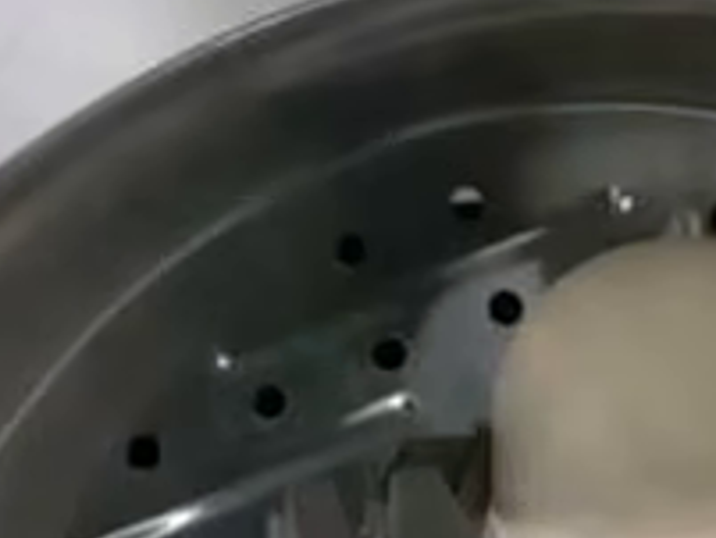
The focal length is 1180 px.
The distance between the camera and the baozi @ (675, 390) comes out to 23.0 centimeters.
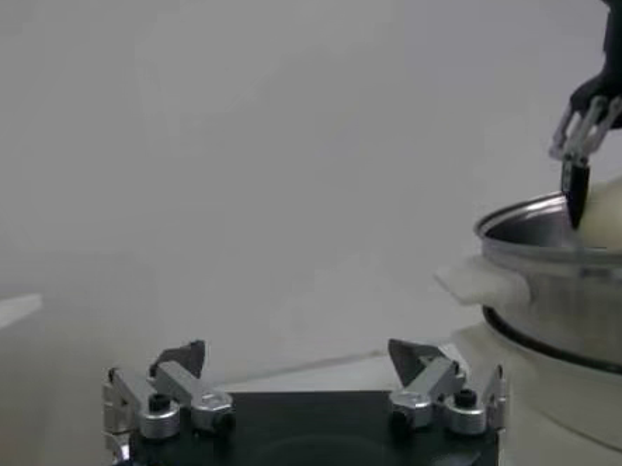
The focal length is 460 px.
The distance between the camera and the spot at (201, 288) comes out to 68.4 centimeters.
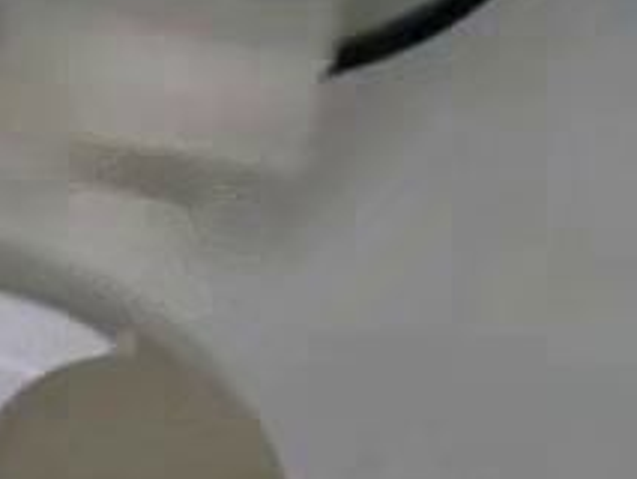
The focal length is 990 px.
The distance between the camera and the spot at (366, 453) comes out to 44.3 centimeters.
